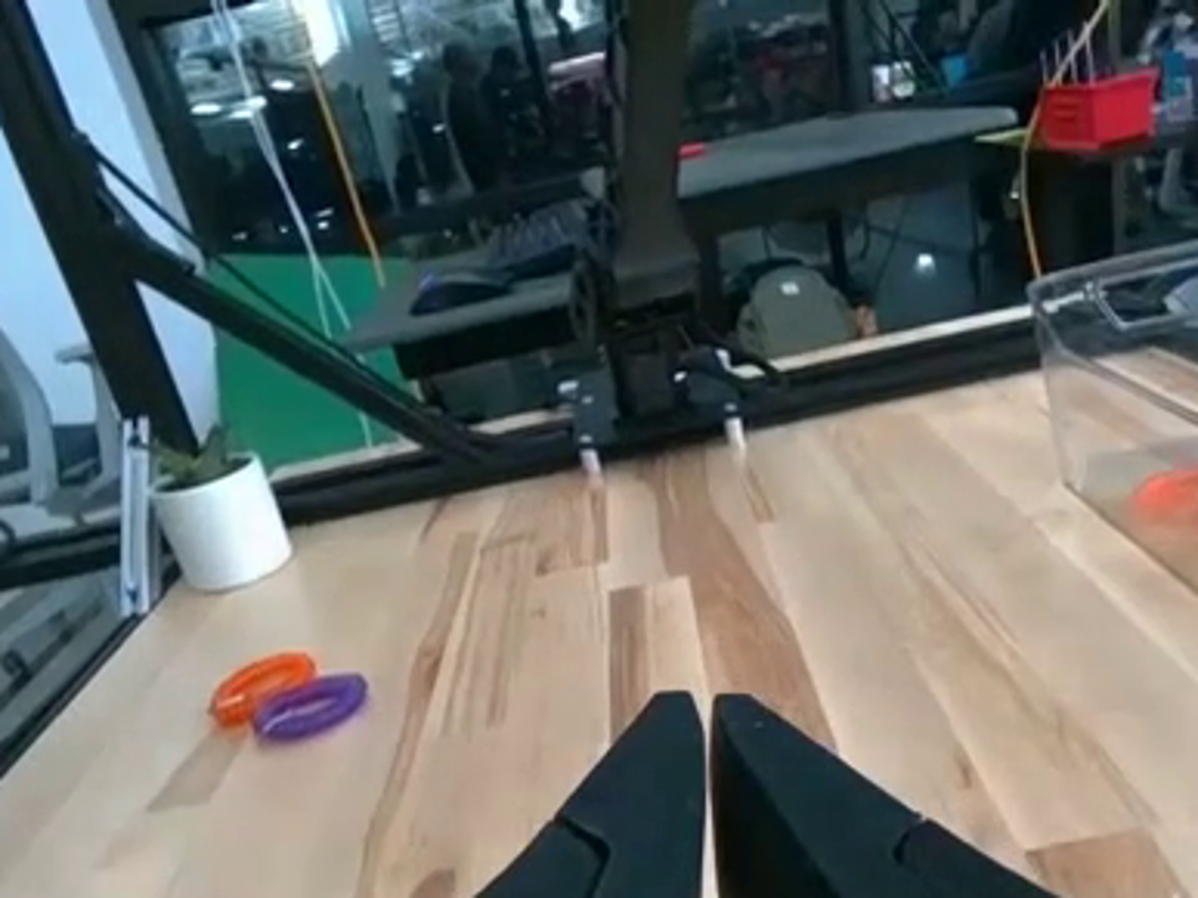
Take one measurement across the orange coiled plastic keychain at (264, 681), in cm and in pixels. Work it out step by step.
Actual span ≈ 5.5 cm
Opposite edges: (215, 715), (305, 654)
Span in pixels = sqrt((305 - 215)^2 + (715 - 654)^2) = 109 px
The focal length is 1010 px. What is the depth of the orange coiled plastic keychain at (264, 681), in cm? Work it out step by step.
Depth = focal length * actual span / span in pixels = 1010 * 5.5 / 109 = 51.0 cm
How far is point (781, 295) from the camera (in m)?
3.028
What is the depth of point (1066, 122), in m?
2.081
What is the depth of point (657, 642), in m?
0.484
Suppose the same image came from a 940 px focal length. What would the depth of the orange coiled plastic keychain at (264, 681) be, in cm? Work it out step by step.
Depth = focal length * actual span / span in pixels = 940 * 5.5 / 109 = 47.4 cm
